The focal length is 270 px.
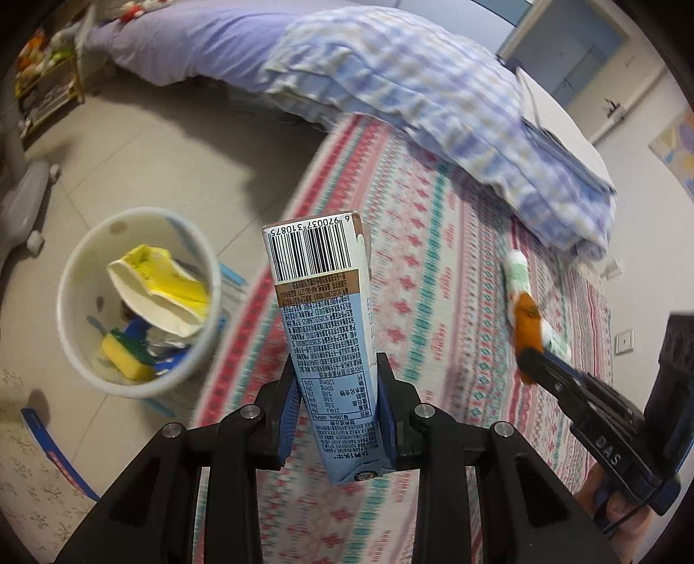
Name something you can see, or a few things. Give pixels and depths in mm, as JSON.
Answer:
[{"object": "white trash bin", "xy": [138, 304], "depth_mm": 226}]

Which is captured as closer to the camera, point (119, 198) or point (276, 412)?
point (276, 412)

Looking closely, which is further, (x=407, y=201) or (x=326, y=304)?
(x=407, y=201)

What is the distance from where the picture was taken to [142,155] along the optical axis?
55.1 cm

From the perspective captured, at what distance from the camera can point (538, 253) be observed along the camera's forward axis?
0.371m

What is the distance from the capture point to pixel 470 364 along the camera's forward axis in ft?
0.810

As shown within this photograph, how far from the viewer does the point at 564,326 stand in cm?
33.3

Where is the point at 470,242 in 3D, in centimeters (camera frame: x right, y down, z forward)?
(17.1, -6.5, 31.4)

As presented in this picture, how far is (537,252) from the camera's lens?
1.217 feet

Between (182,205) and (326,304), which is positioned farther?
(182,205)

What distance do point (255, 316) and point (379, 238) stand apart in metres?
0.146

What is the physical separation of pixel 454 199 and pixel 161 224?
1.214 ft

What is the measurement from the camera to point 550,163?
270 mm

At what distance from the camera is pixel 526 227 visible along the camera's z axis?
1.251 ft

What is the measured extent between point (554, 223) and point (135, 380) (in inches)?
24.02

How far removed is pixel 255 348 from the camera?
193 mm

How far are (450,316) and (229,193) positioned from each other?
578 millimetres

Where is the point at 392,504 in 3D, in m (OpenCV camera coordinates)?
(0.046, 0.183, 0.174)
